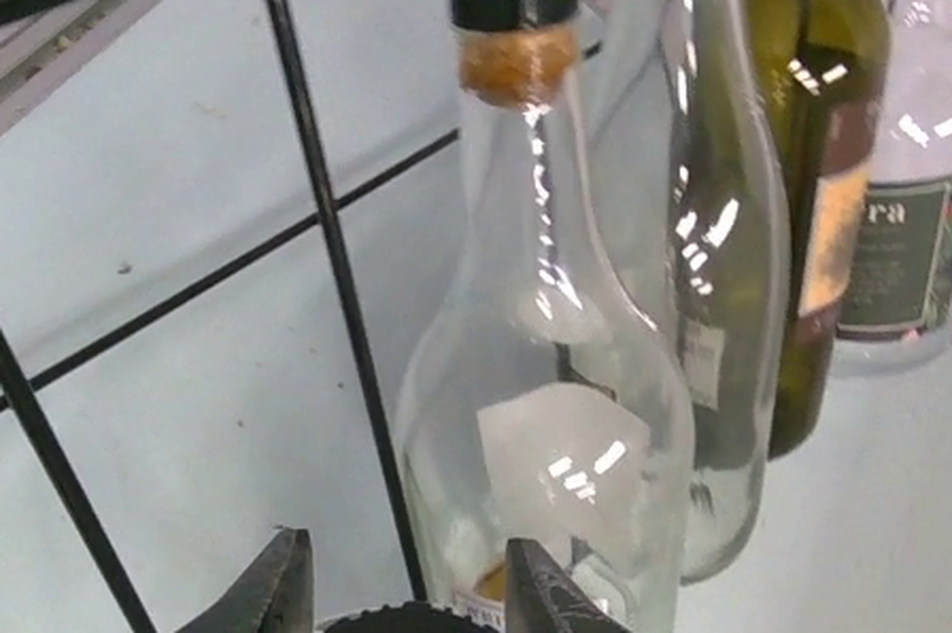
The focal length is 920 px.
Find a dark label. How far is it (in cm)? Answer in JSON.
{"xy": [916, 213], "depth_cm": 38.6}
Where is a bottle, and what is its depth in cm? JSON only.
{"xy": [817, 5], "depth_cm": 30.9}
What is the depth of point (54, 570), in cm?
31.9
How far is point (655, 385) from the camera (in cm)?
26.1
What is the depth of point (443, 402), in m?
0.260
